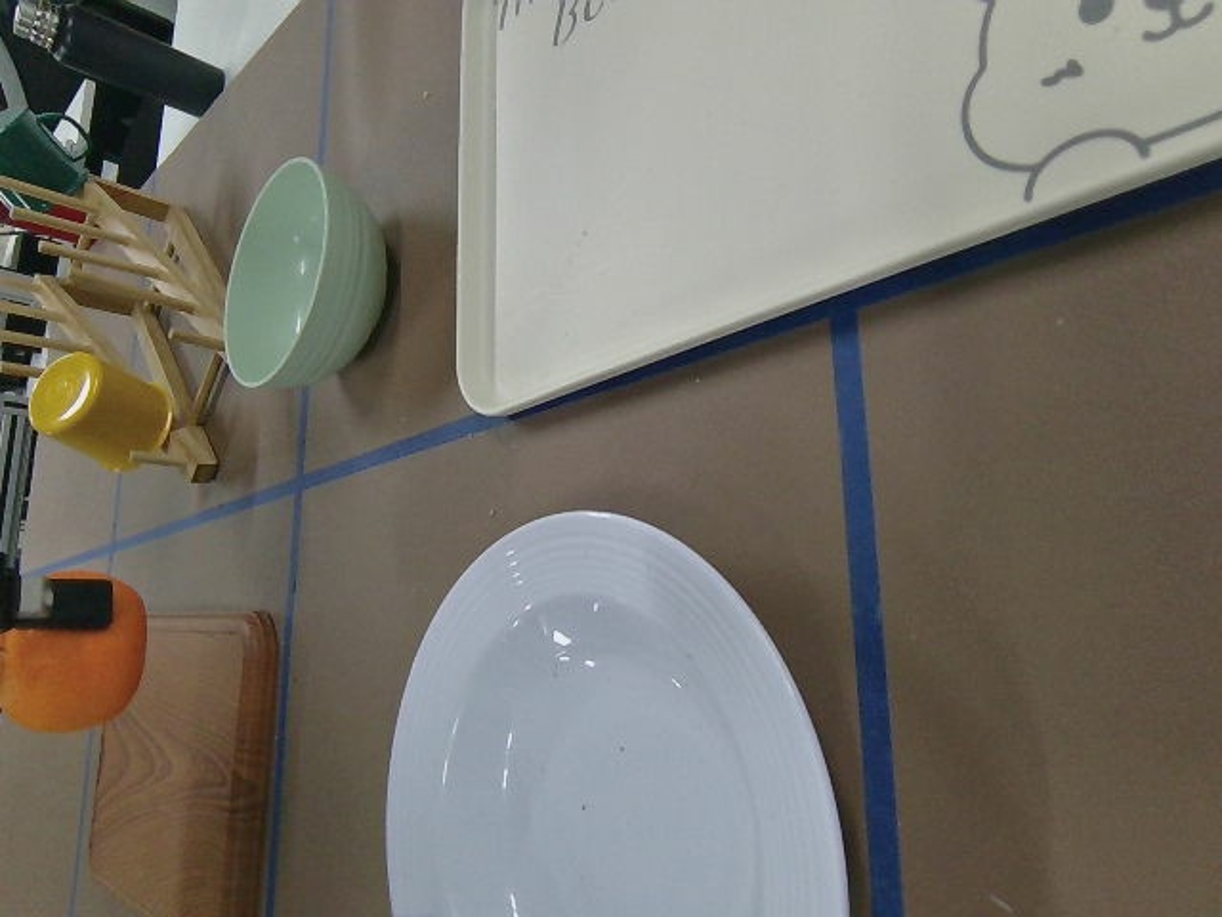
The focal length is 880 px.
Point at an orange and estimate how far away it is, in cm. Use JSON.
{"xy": [65, 679], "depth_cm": 38.8}
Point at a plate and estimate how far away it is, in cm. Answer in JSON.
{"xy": [608, 755], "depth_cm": 32.9}
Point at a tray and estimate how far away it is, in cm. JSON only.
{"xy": [690, 170], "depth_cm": 34.9}
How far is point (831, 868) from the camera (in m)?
0.231
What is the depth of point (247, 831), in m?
0.530
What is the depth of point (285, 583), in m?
0.562
